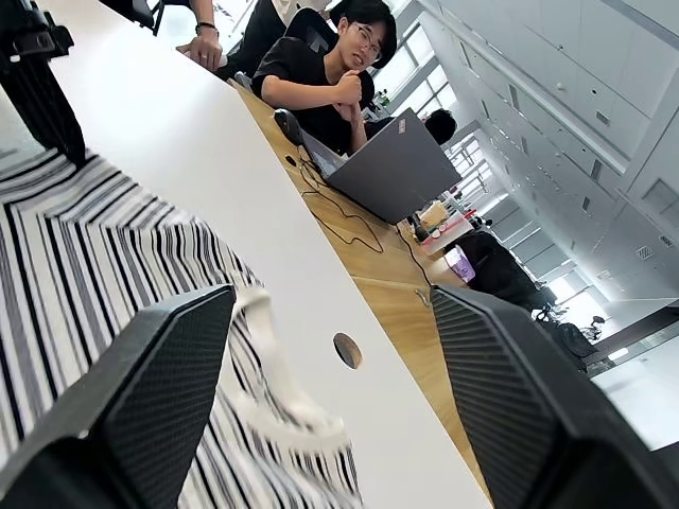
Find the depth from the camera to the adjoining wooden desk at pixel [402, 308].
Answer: 61.3 cm
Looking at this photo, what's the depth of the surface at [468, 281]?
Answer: 130.7 cm
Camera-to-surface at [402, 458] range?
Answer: 33.5 cm
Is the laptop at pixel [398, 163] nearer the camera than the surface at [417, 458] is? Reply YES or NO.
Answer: NO
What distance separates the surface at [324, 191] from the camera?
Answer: 71.2 cm
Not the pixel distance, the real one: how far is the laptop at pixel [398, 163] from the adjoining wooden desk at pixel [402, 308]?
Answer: 35.8 cm
